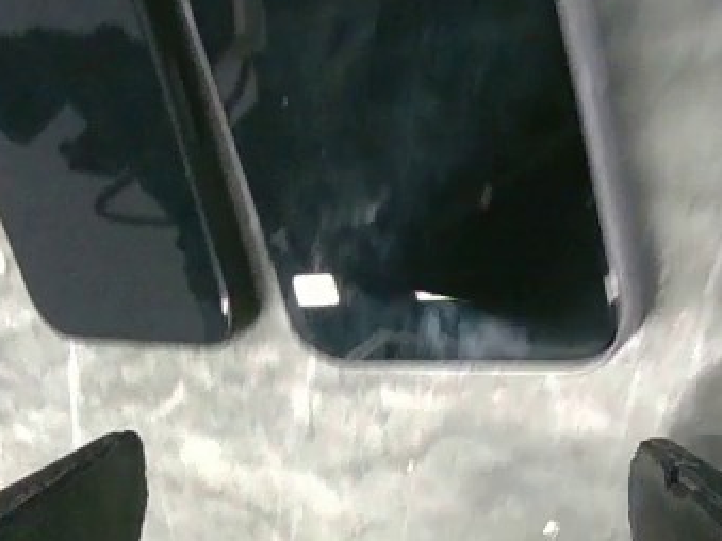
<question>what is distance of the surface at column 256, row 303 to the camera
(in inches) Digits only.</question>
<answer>7.7</answer>
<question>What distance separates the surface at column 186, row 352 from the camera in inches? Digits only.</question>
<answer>8.5</answer>
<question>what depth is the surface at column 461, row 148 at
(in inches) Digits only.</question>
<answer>5.8</answer>
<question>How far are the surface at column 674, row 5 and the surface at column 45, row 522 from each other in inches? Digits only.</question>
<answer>4.2</answer>
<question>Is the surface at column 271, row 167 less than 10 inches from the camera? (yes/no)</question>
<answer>yes</answer>
